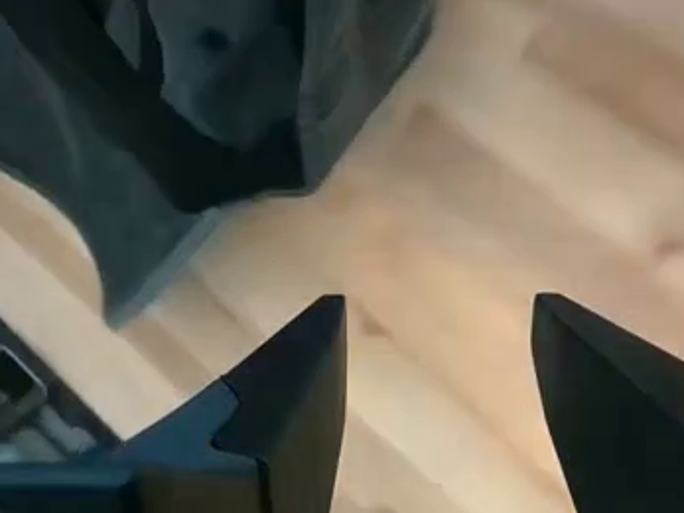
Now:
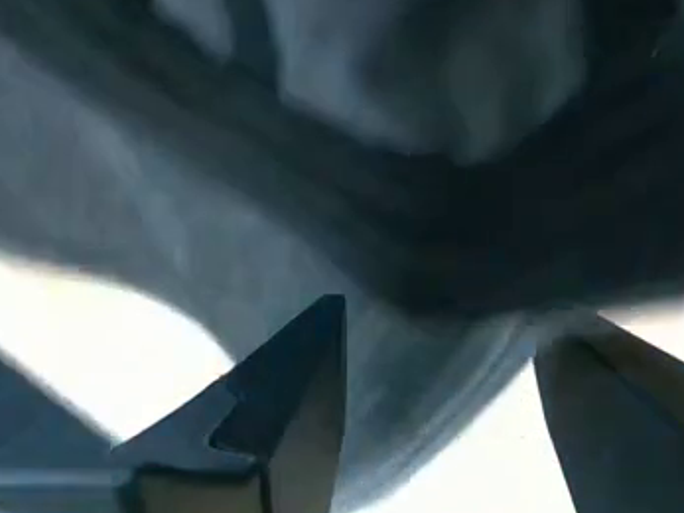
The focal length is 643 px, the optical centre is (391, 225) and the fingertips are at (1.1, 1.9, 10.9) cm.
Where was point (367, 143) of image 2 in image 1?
[198, 130]
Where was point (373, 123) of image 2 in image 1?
[202, 124]
